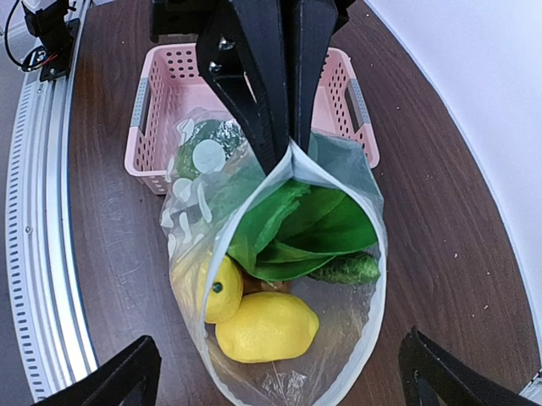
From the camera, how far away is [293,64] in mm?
112

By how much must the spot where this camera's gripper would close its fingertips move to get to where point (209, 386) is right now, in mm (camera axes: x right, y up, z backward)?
(-81, -168, -198)

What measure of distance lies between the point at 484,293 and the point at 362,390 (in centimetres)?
26.5

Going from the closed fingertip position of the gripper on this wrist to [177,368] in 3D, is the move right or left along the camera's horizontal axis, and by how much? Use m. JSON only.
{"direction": "left", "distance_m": 0.119}

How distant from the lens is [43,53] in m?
0.406

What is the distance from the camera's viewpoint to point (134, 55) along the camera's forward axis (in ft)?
1.460

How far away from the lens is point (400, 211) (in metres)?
0.405

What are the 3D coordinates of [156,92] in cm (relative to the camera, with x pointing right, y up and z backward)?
(-17.1, 15.6, -36.9)

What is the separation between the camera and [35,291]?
28.6cm

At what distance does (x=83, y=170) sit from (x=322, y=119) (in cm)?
37.6

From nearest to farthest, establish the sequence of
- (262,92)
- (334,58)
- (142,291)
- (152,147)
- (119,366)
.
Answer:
(119,366), (262,92), (142,291), (152,147), (334,58)

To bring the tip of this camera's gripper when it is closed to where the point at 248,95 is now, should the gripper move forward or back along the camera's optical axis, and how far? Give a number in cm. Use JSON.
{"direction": "forward", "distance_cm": 4.5}

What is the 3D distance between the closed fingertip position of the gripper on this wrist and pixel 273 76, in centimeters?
10.4

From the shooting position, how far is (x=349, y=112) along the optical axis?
390 millimetres

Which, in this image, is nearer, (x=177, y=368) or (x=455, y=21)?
(x=177, y=368)

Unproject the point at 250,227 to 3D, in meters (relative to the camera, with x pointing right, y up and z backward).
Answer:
(-0.012, -0.012, -0.133)

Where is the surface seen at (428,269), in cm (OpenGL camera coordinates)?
(22.8, -10.2, -37.9)

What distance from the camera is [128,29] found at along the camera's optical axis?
0.472 meters

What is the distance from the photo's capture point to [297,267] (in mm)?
155

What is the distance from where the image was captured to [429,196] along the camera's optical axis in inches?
16.65

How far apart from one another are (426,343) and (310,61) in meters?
0.115

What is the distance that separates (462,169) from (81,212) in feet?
2.084

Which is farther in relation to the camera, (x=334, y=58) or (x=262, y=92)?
(x=334, y=58)

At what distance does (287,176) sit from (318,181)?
0.014m

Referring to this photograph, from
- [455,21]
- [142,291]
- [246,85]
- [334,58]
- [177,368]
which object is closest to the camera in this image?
[246,85]

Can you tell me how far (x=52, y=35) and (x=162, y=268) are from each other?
0.505 m

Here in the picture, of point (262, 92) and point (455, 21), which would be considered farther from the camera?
point (455, 21)
